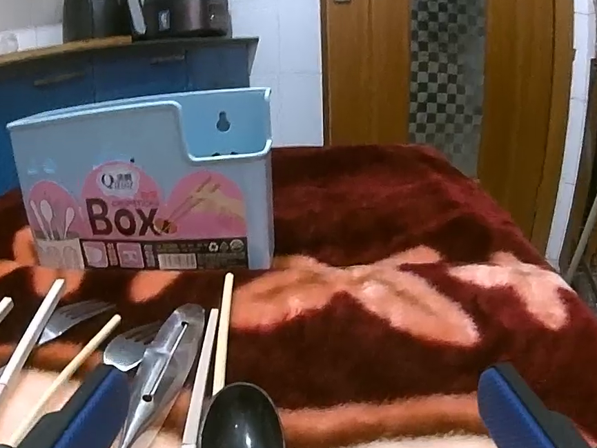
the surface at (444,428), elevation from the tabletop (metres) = 0.000
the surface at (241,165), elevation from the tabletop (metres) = 0.063
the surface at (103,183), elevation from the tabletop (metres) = 0.060
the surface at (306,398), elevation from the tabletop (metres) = 0.000
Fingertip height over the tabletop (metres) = 0.042
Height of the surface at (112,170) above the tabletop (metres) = 0.068
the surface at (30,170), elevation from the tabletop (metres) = 0.073
